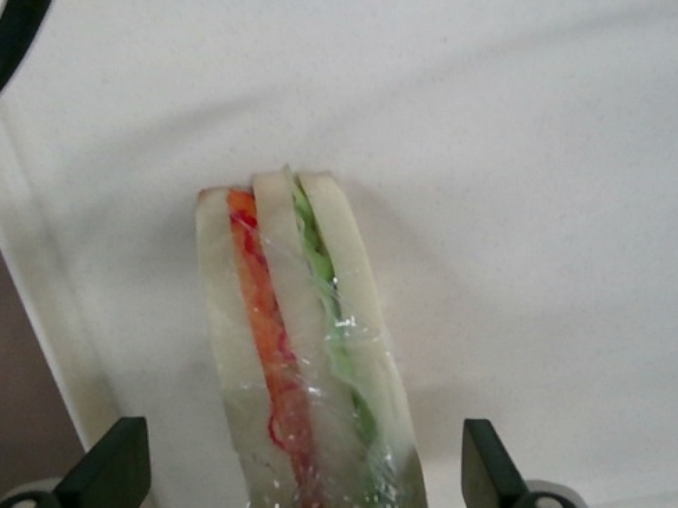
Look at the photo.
what depth is point (375, 154) at
[inches] Leave out the unit.
6.9
Of the sandwich near (304, 385) and the tray near (568, 124), which is a longer way from the camera?
tray
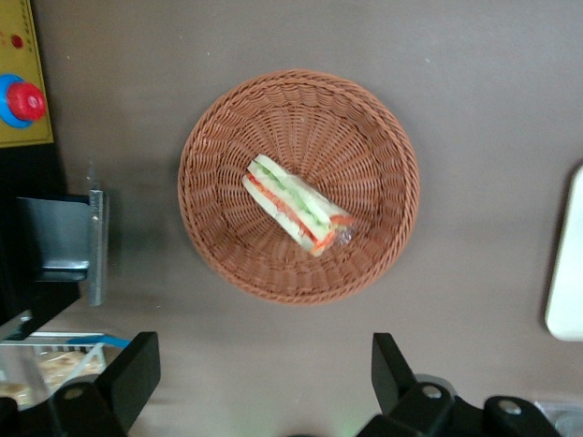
what depth is the tray near (572, 264) at
[inches] Leave out the unit.
19.3
Of point (317, 381) and point (453, 239), which is a longer way from the camera?
point (317, 381)
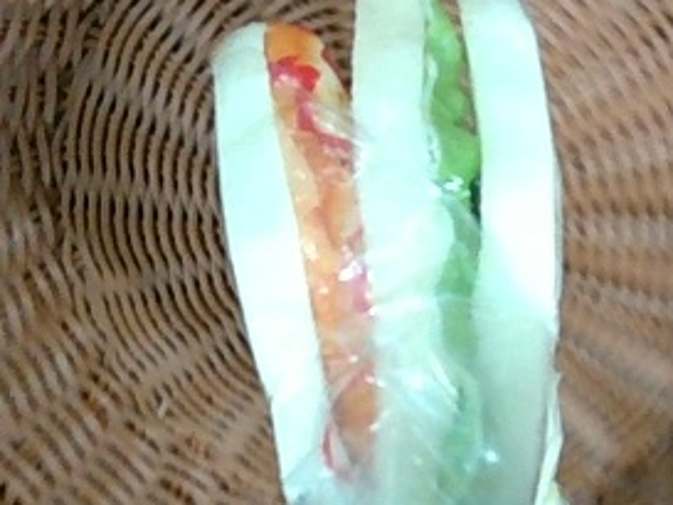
what depth is the sandwich near (390, 341) at
[inches] Leave out the unit.
5.3
Of point (247, 299) and point (228, 395), which is a longer way from the camera?
point (228, 395)
